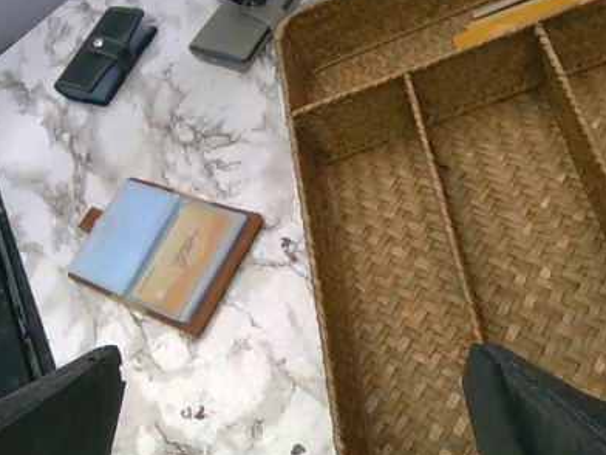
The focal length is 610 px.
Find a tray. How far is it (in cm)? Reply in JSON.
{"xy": [568, 191], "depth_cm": 38.0}
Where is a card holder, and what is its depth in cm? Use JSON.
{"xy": [121, 36], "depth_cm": 60.5}
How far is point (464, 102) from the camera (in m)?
0.423
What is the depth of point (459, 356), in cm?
36.0
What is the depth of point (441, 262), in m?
0.391
